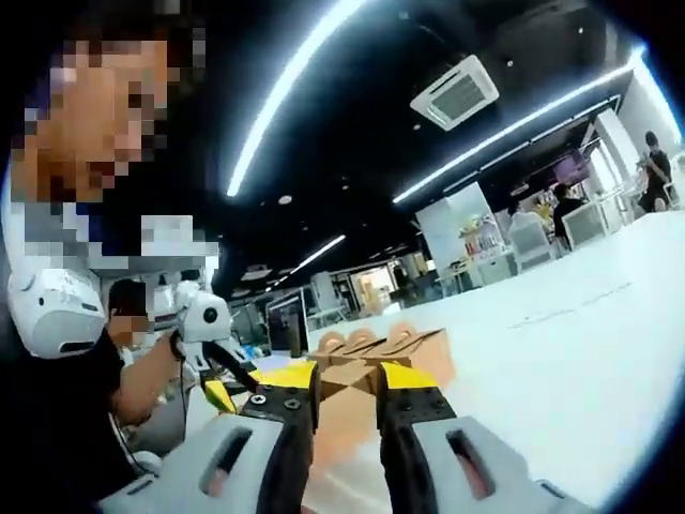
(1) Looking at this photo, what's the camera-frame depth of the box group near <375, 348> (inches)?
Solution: 13.3in.
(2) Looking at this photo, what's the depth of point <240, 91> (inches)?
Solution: 54.6in.
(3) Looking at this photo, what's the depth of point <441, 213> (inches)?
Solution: 201.3in.
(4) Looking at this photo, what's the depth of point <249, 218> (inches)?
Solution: 139.5in.
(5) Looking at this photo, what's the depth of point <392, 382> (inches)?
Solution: 3.4in.
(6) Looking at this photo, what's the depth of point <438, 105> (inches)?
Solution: 73.7in.
